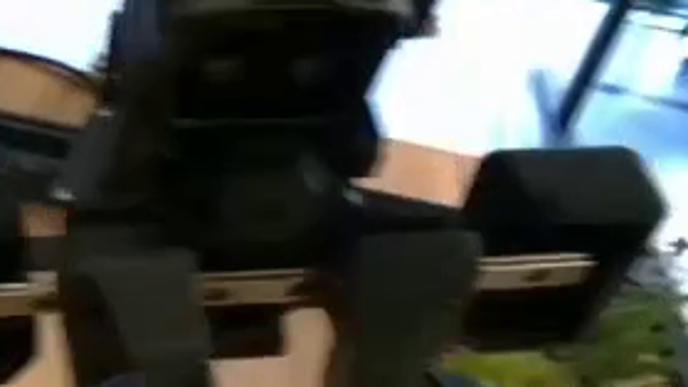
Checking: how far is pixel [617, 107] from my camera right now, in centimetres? That's 308.2 cm.
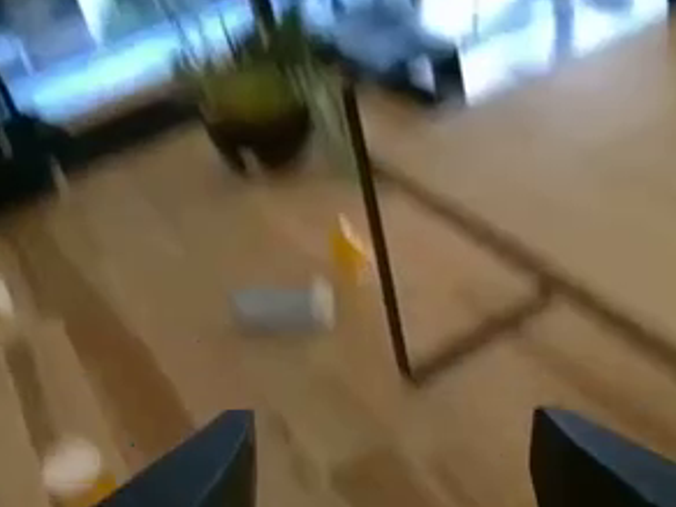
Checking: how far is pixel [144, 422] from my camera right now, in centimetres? That's 43.7 cm.
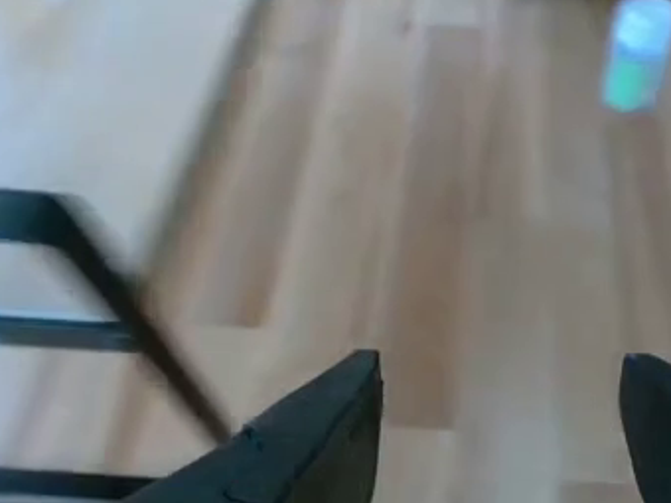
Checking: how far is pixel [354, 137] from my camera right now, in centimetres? That's 37.5 cm.
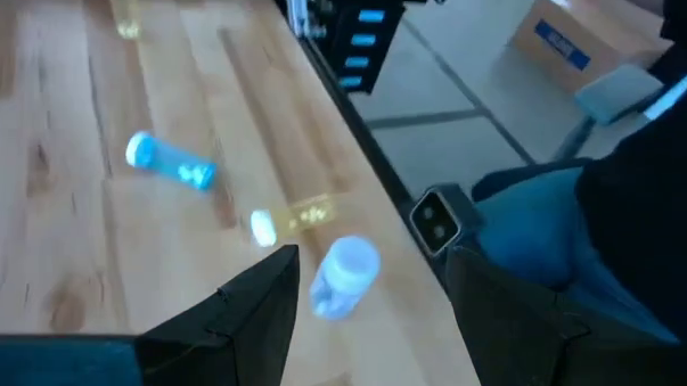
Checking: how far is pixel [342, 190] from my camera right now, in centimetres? That's 32.7 cm.
